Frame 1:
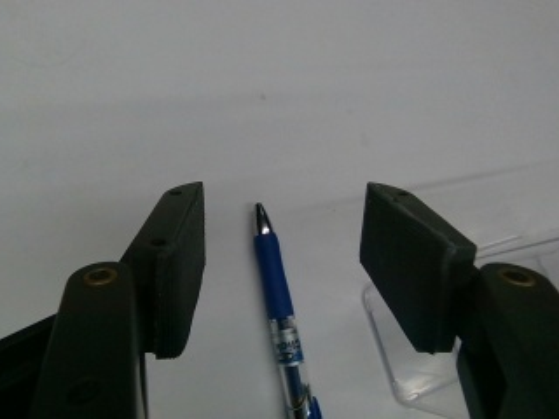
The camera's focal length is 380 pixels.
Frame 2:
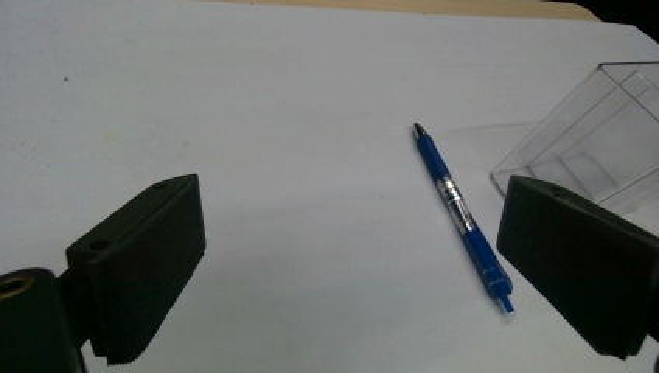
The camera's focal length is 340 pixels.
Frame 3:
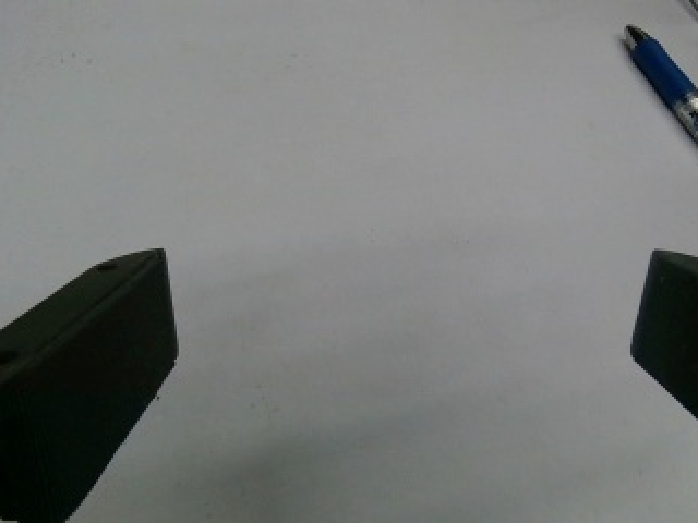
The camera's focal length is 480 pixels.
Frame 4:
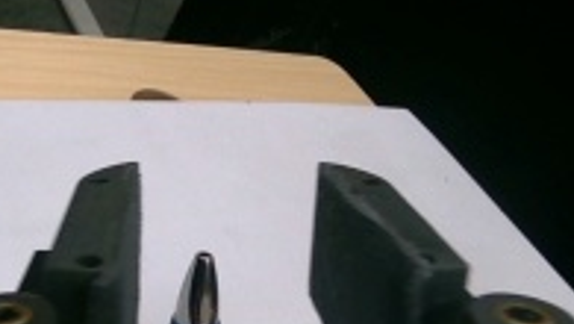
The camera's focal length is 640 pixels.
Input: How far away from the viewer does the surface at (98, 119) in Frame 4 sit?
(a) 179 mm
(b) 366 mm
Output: b
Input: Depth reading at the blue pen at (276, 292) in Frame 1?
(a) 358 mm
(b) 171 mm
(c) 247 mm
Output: b
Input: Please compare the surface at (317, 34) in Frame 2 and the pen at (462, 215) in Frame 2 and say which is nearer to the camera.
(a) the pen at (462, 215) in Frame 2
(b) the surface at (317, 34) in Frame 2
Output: a
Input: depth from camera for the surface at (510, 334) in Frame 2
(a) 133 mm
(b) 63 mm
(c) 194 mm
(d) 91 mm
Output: c
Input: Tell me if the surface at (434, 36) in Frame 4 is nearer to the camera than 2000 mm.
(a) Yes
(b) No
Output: a
